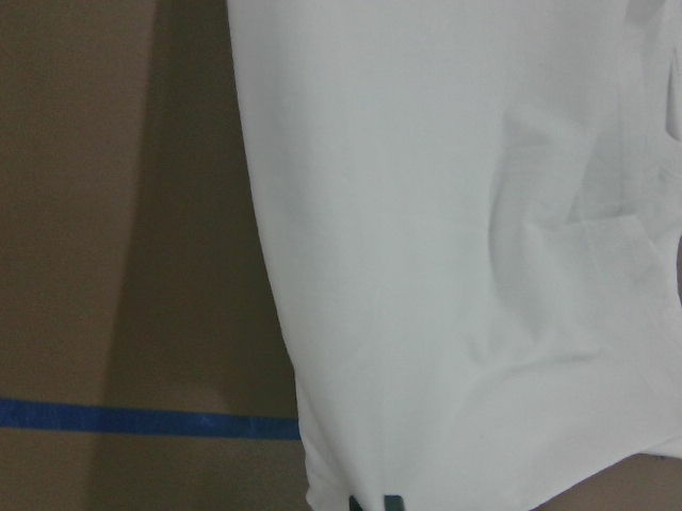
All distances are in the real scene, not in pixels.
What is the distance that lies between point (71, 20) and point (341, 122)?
3.99 inches

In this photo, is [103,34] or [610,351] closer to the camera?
[103,34]

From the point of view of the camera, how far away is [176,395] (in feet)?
0.664

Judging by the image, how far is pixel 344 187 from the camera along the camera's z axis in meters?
0.175

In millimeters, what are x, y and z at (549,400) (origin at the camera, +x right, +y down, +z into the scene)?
(104, 72, 249)

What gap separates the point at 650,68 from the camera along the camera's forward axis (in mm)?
308

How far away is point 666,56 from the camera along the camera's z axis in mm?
314

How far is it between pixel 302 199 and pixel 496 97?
142 mm

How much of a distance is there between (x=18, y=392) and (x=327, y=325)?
0.380 ft

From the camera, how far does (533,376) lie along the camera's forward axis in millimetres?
248

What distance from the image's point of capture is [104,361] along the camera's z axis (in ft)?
0.621

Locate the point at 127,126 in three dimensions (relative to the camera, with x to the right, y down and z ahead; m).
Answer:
(-0.081, -0.050, 0.186)

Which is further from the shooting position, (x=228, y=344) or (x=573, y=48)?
(x=573, y=48)

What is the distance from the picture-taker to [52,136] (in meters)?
0.176

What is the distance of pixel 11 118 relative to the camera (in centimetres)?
16.9

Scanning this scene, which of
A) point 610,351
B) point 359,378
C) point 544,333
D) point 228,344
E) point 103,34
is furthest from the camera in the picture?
point 610,351

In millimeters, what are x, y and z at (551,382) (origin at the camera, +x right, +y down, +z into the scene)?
(107, 63, 252)

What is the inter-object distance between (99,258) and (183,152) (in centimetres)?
5.2

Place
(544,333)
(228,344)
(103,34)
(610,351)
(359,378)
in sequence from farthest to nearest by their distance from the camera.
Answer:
(610,351) → (544,333) → (228,344) → (103,34) → (359,378)

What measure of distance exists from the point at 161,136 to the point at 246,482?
0.503 ft

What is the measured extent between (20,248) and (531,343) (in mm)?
228

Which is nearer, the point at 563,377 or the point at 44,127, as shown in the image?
the point at 44,127

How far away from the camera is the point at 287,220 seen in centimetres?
16.2
